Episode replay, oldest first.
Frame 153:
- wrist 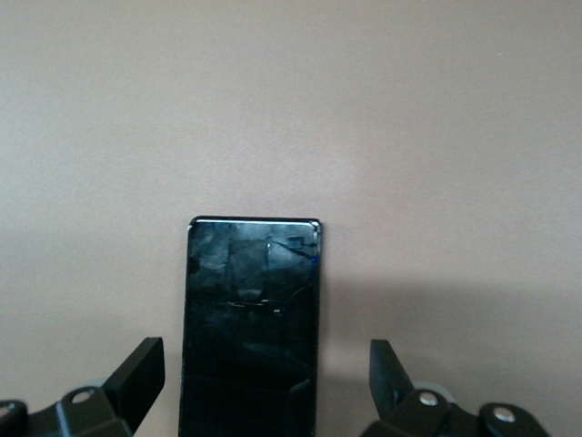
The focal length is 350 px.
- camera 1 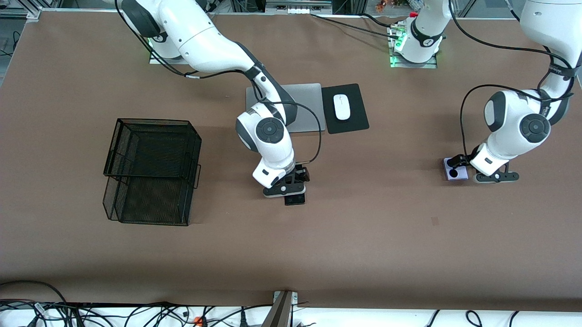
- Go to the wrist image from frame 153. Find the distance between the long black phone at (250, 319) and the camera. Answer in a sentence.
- Along the camera's viewing axis, the long black phone at (250, 319) is 0.18 m out.
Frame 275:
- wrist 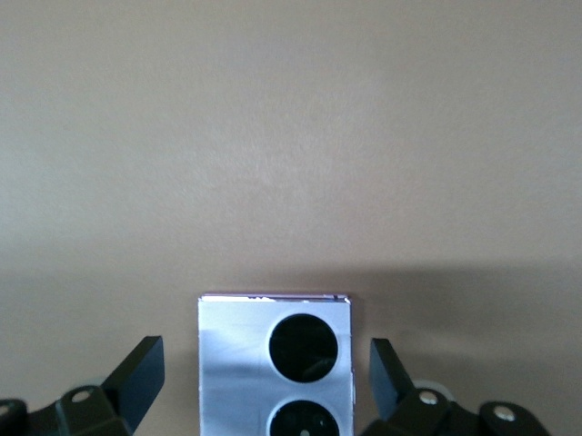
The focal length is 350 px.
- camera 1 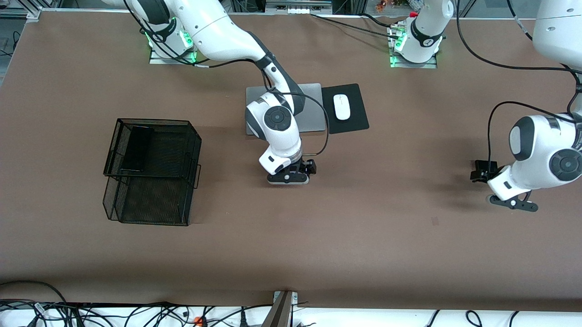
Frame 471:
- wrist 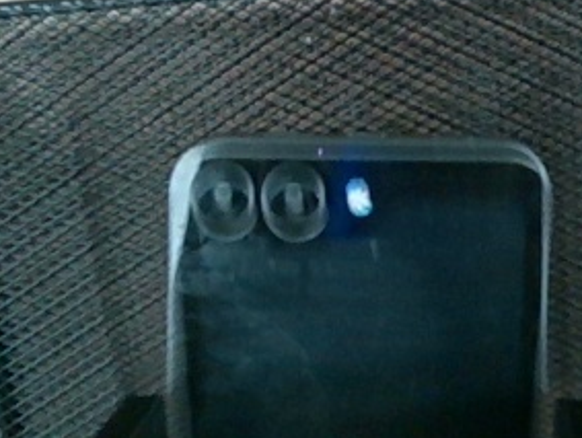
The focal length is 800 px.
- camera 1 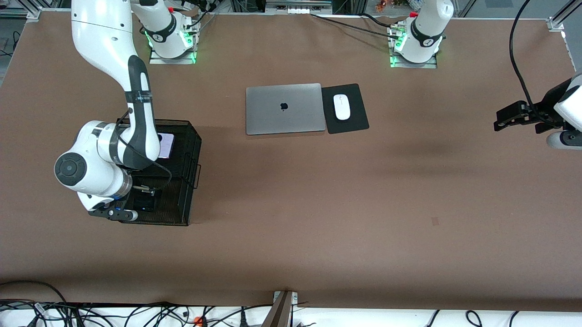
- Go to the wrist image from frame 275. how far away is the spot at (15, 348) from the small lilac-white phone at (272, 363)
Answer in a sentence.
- From the small lilac-white phone at (272, 363) to the spot at (15, 348) it is 0.16 m.
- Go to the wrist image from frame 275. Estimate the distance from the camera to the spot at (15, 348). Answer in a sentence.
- The depth of the spot at (15, 348) is 0.20 m.
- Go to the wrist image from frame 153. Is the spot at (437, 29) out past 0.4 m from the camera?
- no
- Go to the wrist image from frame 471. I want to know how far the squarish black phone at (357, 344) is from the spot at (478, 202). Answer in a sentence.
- The distance of the squarish black phone at (357, 344) from the spot at (478, 202) is about 0.04 m.
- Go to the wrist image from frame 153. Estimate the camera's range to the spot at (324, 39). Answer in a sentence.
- The z-distance from the camera to the spot at (324, 39) is 0.20 m.
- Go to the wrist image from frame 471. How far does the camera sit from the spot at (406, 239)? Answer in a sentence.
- The distance between the lens and the spot at (406, 239) is 0.15 m.
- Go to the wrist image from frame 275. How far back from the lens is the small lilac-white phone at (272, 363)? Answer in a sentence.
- Along the camera's viewing axis, the small lilac-white phone at (272, 363) is 0.16 m out.
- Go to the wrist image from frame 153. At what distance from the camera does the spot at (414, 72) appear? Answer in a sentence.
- The camera's distance to the spot at (414, 72) comes out to 0.19 m.
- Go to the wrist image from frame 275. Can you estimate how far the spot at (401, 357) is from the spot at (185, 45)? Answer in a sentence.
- The spot at (185, 45) and the spot at (401, 357) are 0.20 m apart.
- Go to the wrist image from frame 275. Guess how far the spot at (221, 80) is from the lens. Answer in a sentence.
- From where the picture was taken, the spot at (221, 80) is about 0.19 m away.
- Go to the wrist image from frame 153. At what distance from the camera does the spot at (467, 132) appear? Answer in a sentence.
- The distance from the camera to the spot at (467, 132) is 0.19 m.
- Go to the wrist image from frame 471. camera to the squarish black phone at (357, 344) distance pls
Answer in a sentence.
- The distance from the camera to the squarish black phone at (357, 344) is 0.16 m.
